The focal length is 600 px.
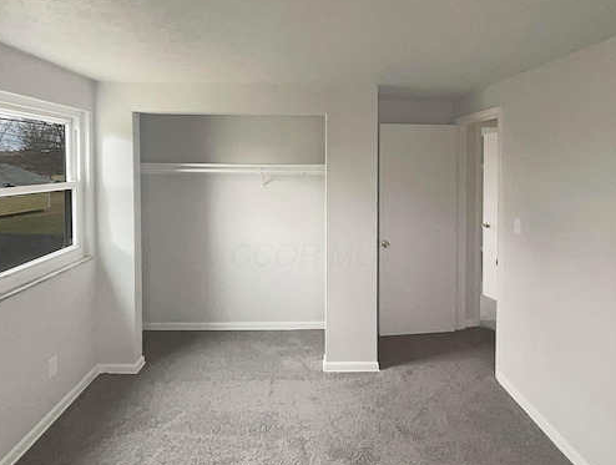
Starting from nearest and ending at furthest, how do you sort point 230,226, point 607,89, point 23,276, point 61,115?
1. point 607,89
2. point 23,276
3. point 61,115
4. point 230,226

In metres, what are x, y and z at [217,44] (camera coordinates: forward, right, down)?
(2.96, -0.44, -0.92)

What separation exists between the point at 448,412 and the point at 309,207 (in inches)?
101

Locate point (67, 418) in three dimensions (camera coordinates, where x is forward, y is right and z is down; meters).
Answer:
(3.67, -1.49, 1.15)

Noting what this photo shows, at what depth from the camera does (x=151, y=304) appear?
5781mm

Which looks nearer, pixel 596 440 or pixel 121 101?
pixel 596 440

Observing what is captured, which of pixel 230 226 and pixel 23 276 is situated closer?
pixel 23 276

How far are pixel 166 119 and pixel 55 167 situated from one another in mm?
1784

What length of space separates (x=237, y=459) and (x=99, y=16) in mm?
2237

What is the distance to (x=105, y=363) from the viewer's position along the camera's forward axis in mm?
4539

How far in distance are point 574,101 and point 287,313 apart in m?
3.45

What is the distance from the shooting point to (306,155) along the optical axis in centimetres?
569

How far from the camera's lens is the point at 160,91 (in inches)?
172

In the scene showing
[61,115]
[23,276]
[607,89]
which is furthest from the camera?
[61,115]

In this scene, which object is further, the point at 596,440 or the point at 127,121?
the point at 127,121

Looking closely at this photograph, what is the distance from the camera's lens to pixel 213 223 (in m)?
5.71

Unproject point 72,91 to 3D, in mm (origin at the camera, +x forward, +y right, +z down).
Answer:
(3959, -1540, -922)

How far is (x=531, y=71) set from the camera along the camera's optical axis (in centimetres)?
371

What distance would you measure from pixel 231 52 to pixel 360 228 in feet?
5.95

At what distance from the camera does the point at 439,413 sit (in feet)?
12.3

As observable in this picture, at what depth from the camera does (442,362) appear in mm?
4765

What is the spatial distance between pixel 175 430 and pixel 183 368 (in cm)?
117

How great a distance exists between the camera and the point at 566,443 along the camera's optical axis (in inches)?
126
